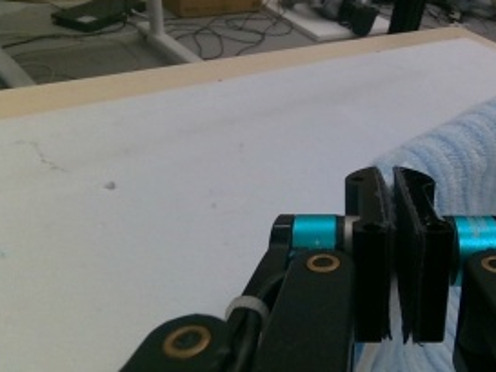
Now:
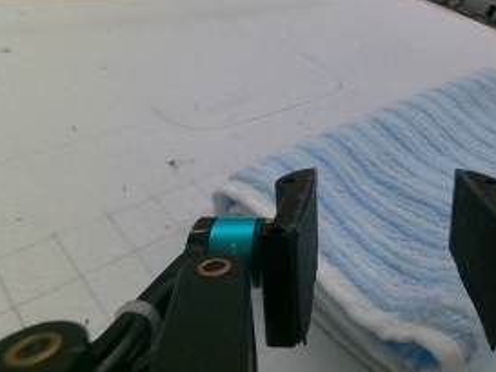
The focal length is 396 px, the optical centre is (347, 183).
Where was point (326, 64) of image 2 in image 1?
hidden
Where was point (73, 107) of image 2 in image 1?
[191, 277]
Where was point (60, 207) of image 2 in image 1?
out of view
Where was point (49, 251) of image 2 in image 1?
out of view
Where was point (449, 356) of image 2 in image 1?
out of view
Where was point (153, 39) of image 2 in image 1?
[256, 148]
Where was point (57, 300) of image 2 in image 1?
out of view
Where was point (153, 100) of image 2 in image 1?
hidden
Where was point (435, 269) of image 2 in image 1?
out of view
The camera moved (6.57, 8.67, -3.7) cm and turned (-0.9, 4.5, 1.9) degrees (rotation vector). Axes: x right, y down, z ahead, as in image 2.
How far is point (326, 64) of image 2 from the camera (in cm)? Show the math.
In image 1: hidden, so can't triangulate
Depth ≈ 33.7 cm
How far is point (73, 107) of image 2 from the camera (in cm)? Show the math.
In image 1: (191, 277)
Lens distortion: small
Corrected for the turn = (191, 277) rotated by (0.9, -4.5, -1.9) degrees = (158, 279)
Disparity in y = 279 - 107 = 172 px
Pixels from centre = 279 - 183 = 96 px
Depth = (focal length · move down - pixels from centre · move ahead) / disparity = (396 · 8.67 - 96 · (-3.7)) / 172 = (3433.32 - (-355.2)) / 172 = 3788.52 / 172 = 22.0 cm
